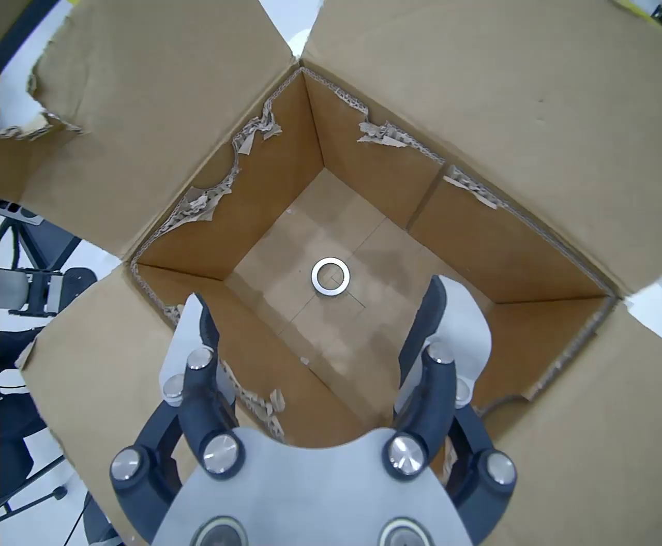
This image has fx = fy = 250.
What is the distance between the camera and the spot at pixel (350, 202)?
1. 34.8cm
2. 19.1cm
1
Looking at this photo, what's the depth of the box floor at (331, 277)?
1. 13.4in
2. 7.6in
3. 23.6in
1
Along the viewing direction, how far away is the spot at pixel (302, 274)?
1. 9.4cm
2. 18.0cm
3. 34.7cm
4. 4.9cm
3
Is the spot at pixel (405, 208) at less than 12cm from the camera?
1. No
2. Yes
1
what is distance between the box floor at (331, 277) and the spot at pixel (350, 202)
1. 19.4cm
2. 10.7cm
2
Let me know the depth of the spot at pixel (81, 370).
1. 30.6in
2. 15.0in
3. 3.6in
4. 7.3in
4
